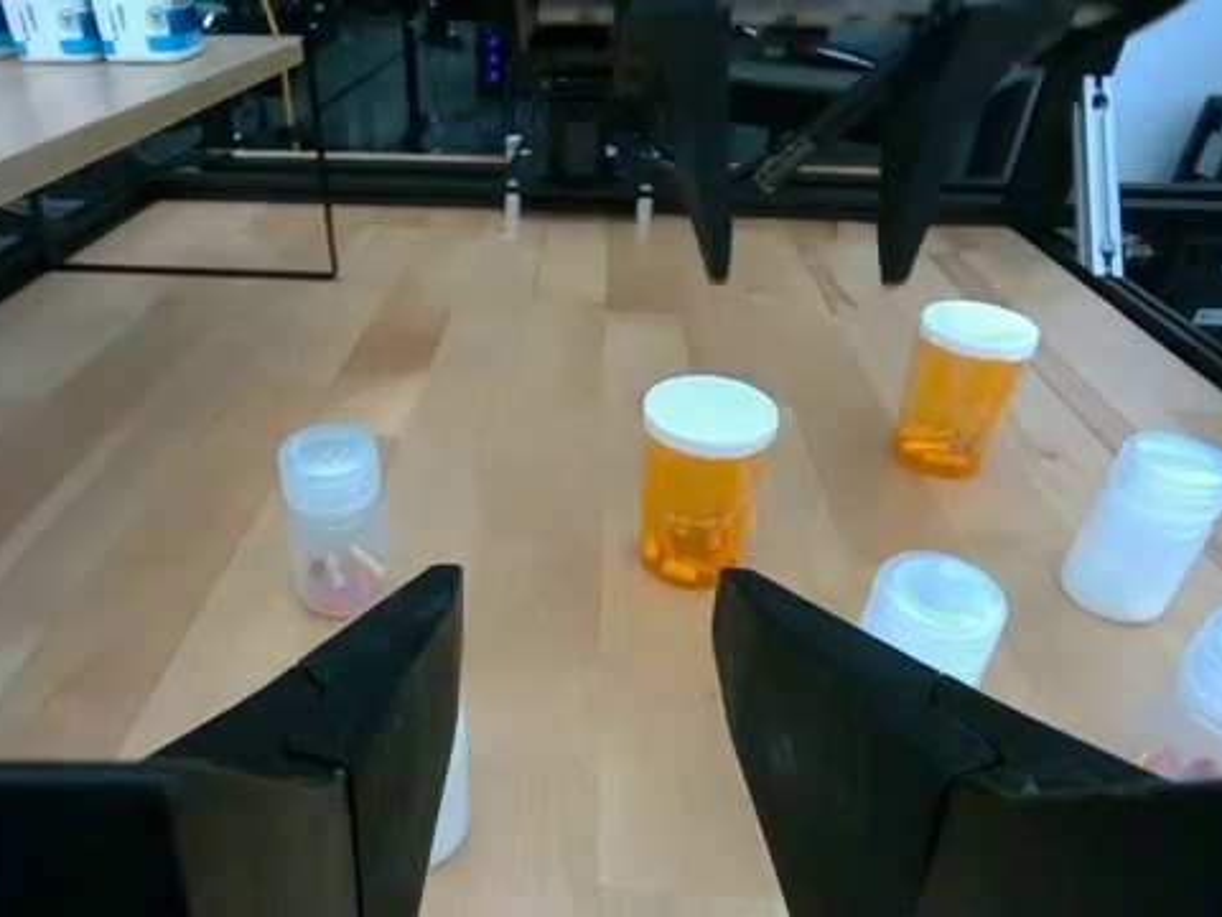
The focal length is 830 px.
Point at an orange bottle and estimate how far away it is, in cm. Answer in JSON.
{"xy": [978, 340], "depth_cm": 33.3}
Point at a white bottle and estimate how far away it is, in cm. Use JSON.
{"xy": [1177, 475], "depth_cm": 25.9}
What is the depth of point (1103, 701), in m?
0.261
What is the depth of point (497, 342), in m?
0.479
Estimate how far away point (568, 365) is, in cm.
45.8
